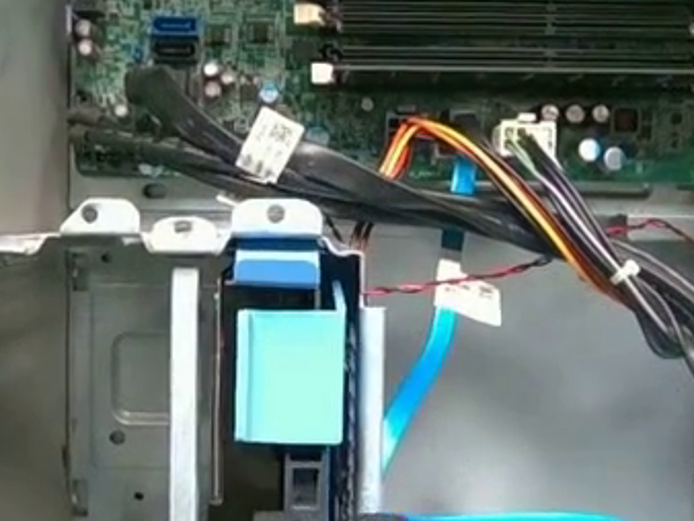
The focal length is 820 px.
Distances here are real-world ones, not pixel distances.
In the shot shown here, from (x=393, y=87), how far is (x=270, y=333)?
15.3 cm

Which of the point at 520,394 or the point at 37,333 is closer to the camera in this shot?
the point at 37,333

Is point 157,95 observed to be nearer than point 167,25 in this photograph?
Yes

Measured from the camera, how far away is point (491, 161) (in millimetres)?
254

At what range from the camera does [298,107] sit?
0.29m

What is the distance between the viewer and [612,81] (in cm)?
28.7

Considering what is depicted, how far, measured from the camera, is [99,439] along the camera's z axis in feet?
1.01

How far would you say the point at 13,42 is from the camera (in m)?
0.23

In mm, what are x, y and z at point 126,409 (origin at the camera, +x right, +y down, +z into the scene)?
(-85, 58, 310)

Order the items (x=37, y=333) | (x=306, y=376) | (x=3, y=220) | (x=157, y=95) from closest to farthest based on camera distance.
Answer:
(x=306, y=376) → (x=3, y=220) → (x=157, y=95) → (x=37, y=333)

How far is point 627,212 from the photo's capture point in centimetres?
31.3

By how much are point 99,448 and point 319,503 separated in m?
0.17

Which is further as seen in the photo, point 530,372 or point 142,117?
point 530,372

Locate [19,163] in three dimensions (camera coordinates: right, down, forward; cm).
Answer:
(-9.7, -2.9, 23.3)

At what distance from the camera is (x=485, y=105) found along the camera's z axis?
0.29 metres

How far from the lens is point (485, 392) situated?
12.80 inches

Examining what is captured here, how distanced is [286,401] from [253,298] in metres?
0.02

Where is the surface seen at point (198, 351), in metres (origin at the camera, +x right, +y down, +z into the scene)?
(-0.030, 0.018, 0.161)

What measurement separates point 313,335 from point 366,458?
3.2 centimetres

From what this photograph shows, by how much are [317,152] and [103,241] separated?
0.280ft

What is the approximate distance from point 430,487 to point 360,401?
0.548ft

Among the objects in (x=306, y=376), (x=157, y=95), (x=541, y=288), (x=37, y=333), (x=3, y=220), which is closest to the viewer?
(x=306, y=376)

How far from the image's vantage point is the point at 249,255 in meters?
0.15
